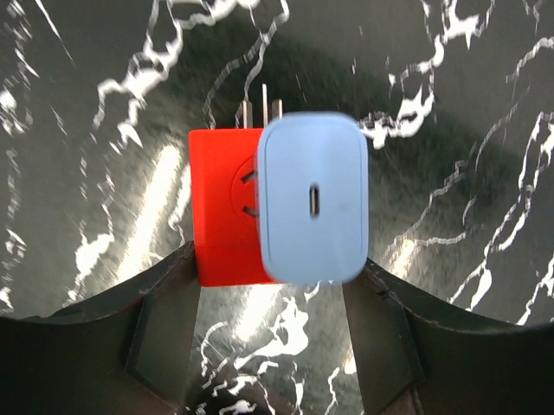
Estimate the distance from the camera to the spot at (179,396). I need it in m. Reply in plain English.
The z-distance from the camera to the spot at (179,396) is 0.111m.
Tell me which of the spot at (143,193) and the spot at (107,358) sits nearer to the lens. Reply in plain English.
Of the two, the spot at (143,193) and the spot at (107,358), the one nearest the camera is the spot at (107,358).
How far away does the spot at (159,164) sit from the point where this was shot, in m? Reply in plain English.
From the look of it, the spot at (159,164) is 0.178m from the camera.
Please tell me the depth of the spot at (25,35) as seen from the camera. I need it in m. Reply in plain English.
From the viewpoint of this photo, the spot at (25,35) is 0.157m away.
